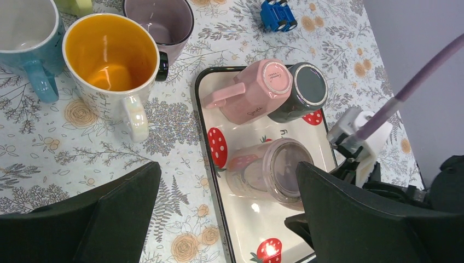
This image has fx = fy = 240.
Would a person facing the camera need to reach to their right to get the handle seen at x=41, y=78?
Yes
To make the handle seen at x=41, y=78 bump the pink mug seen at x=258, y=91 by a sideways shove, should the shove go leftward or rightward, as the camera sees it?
Rightward
